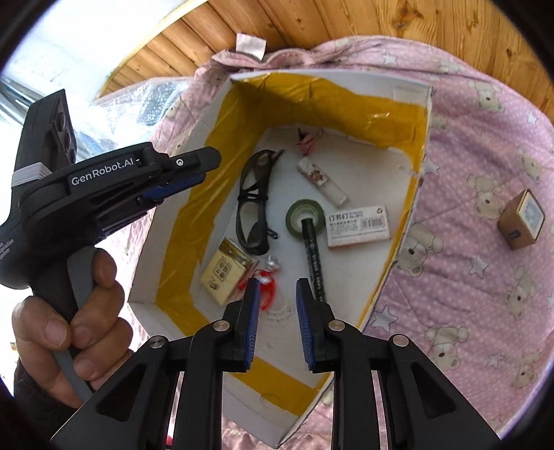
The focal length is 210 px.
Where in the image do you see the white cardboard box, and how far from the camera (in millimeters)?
(166,273), 240 millimeters

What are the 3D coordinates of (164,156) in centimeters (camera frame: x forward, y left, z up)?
(11.1, 6.6, 4.4)

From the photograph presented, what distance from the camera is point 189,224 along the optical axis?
0.821 feet

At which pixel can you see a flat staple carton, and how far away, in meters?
(358,227), 0.210 meters

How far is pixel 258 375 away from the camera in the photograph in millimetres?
184

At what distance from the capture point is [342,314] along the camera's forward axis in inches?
8.28

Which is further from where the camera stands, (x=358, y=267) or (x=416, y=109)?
(x=358, y=267)

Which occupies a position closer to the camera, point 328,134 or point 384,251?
point 384,251

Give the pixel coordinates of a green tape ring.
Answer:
[304, 214]

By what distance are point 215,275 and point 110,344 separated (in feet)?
0.581

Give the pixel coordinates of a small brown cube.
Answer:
(520,219)

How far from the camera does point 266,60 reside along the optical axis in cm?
30.2

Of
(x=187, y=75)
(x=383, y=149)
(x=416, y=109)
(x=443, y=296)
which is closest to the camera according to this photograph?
(x=416, y=109)

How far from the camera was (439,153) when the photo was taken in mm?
192

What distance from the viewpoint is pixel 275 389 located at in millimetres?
169

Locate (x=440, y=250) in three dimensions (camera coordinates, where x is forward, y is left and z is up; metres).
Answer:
(0.177, -0.178, -0.022)

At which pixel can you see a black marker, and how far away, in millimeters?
(313, 255), 230 millimeters

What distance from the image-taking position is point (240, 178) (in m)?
0.294

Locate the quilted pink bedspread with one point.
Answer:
(484,294)

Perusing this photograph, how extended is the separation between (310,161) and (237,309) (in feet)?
0.711

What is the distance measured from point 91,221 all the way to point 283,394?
0.716ft

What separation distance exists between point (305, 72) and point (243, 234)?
207 mm

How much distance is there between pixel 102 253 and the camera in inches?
4.05
